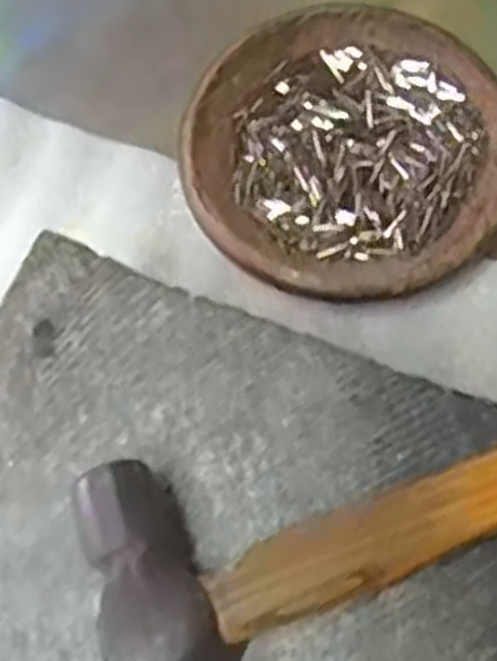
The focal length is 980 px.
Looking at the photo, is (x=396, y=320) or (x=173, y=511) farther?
(x=396, y=320)

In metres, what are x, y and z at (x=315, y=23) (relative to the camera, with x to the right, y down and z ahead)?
(0.024, -0.111, 0.347)

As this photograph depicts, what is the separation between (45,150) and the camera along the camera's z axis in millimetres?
347

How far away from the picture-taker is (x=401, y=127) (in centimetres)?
33.3

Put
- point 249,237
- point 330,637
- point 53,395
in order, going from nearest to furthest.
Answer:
1. point 330,637
2. point 53,395
3. point 249,237

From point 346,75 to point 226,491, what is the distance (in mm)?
173

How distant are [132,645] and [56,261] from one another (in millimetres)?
104

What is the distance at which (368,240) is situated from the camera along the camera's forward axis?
31.3 cm

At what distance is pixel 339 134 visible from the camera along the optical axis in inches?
13.23

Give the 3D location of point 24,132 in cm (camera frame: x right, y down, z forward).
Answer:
(-7.9, -7.0, 35.0)

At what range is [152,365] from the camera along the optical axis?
0.251 m

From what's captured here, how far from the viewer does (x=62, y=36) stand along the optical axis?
0.374 metres

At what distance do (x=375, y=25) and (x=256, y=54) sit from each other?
45 mm

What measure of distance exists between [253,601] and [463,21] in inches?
9.42

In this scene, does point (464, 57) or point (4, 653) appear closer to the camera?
point (4, 653)

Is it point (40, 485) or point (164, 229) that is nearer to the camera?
point (40, 485)

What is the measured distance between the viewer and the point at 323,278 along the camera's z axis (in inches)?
11.88

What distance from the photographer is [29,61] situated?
36.9 cm

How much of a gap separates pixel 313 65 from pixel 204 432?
0.161 metres

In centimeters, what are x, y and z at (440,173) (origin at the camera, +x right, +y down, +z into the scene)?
(6.4, -5.3, 32.2)

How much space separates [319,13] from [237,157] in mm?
64

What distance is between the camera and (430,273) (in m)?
0.299

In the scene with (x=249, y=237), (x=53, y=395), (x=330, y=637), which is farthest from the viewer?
(x=249, y=237)
